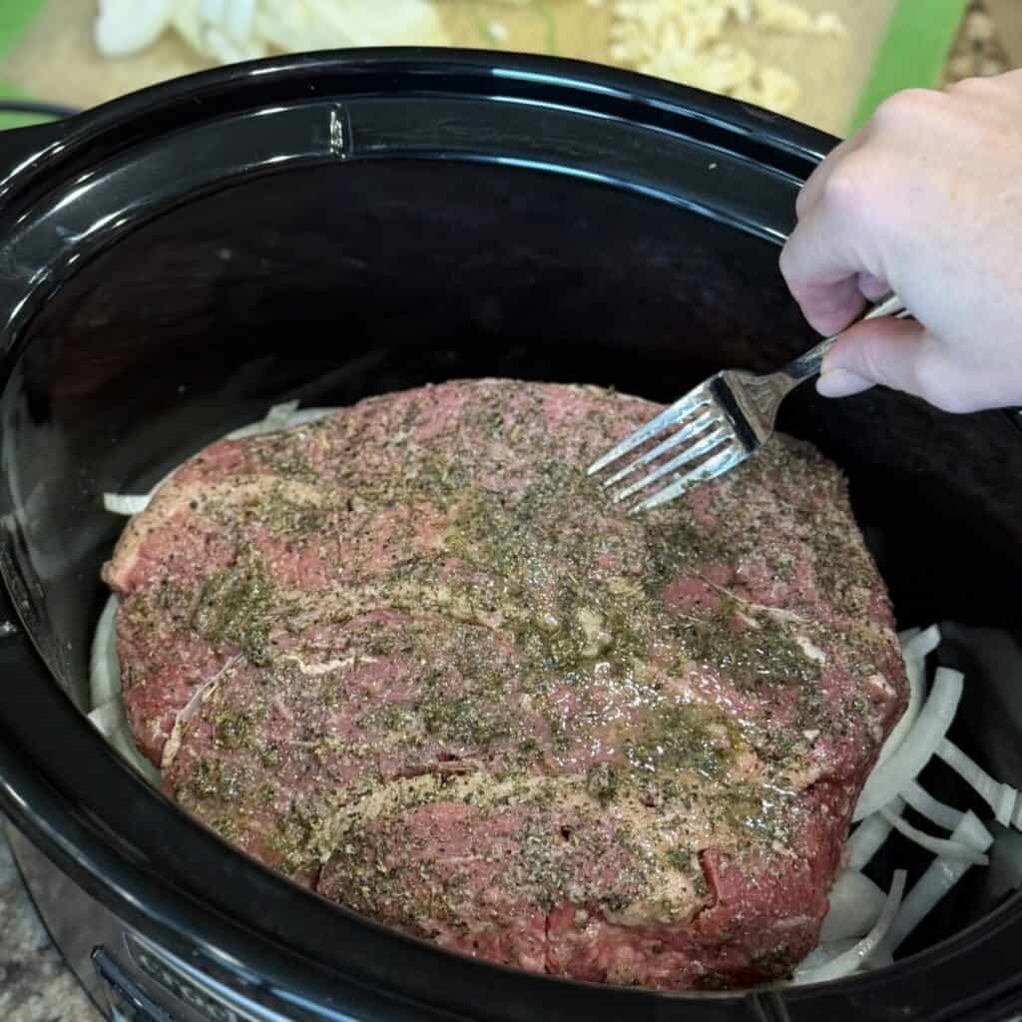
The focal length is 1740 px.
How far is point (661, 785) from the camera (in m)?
0.490
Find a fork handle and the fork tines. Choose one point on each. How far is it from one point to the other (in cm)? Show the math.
Fork handle: pixel (825, 344), depth ≈ 51.8 cm
Fork tines: pixel (693, 432), depth ≈ 55.1 cm
Difference in the image plane ≈ 4.4 cm
Depth difference = 55.1 - 51.8 = 3.3 cm
Straight-line distance = sqrt(difference in the image plane^2 + depth difference^2) = sqrt(4.4^2 + 3.3^2) = 5.5 cm
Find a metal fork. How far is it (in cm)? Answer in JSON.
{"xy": [718, 424], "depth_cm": 54.8}
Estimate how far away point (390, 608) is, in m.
0.520
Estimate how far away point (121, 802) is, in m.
0.416
